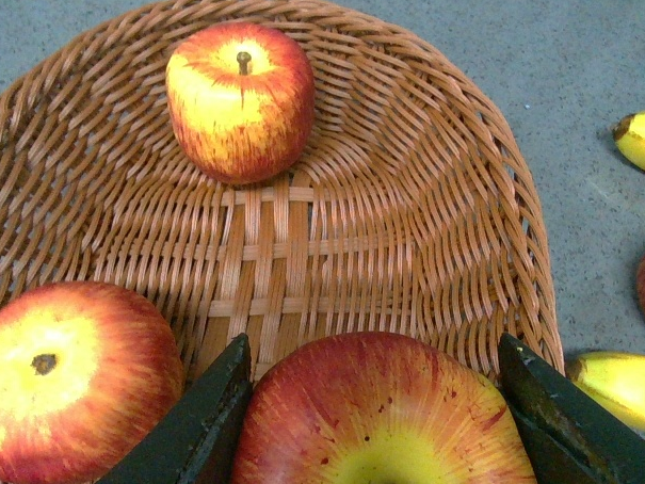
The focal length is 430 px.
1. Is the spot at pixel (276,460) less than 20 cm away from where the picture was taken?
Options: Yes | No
Yes
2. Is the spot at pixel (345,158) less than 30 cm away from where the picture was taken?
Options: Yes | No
Yes
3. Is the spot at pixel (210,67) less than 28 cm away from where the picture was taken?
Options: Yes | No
Yes
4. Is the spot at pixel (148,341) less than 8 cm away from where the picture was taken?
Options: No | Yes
No
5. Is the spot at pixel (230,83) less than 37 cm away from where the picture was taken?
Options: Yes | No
Yes
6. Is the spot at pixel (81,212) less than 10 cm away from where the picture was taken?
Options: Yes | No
No
